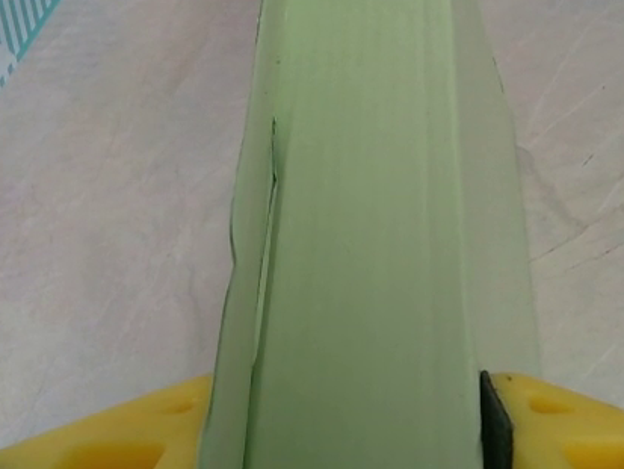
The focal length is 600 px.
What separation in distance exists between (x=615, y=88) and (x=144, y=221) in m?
0.214

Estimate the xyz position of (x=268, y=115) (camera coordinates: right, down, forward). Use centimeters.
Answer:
(-0.8, -2.3, 11.4)

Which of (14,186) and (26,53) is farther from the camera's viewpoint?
(26,53)

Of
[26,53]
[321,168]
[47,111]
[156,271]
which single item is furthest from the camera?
[26,53]

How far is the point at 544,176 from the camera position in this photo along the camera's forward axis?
0.650 feet

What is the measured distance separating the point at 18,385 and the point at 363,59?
242mm

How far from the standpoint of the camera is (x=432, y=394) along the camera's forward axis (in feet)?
0.269

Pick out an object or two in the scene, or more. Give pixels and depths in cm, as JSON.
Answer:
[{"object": "paper box", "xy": [381, 244], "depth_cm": 9.4}]

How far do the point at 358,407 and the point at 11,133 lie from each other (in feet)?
1.260

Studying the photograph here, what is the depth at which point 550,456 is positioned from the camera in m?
0.065

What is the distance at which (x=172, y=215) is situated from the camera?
0.283 m

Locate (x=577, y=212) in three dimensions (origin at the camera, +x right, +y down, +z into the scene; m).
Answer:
(0.087, -0.007, 0.187)

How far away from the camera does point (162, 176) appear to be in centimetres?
30.0

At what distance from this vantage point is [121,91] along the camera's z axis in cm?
35.7

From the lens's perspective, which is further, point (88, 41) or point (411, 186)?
point (88, 41)

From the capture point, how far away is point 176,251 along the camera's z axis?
0.890 ft

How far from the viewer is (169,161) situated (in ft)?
0.994

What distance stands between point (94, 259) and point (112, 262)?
13 mm
